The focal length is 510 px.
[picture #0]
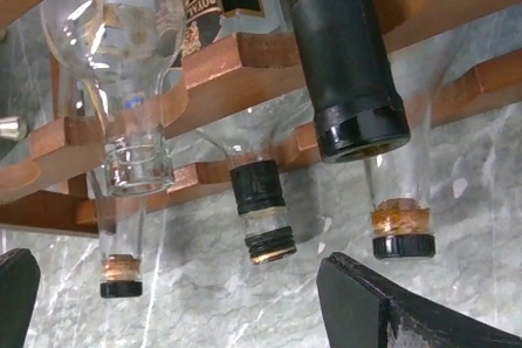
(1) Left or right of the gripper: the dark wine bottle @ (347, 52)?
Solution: Right
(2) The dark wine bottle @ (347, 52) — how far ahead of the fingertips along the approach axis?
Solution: 0.062 meters
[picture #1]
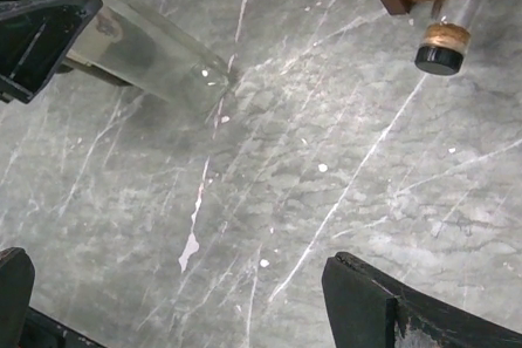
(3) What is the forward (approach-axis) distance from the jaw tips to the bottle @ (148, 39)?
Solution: 0.292 meters
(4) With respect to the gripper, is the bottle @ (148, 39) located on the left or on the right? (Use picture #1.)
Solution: Left
